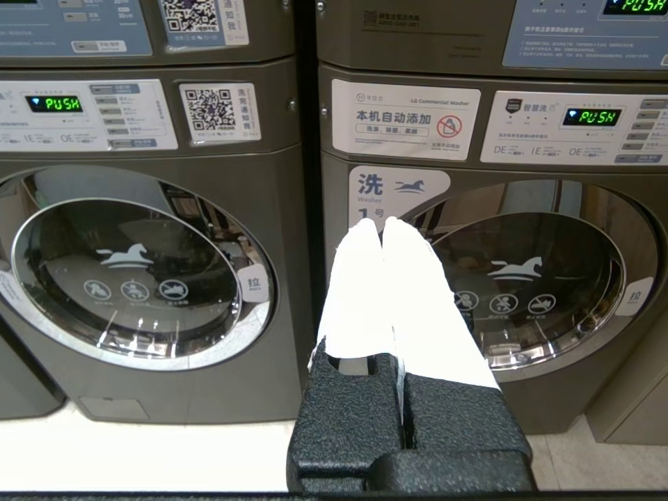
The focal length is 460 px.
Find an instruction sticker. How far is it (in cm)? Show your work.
Location: (395, 120)
Opposite edges: (332, 115), (474, 125)
Apparent span = √((474 − 332)² + (125 − 115)²) = 142 px
True span ≈ 19.5 cm
Distance = focal length × true span ÷ apparent span = 460 × 19.5 ÷ 142 = 63.2 cm
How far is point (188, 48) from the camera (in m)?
0.573
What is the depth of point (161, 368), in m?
1.057
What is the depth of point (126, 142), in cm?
65.7
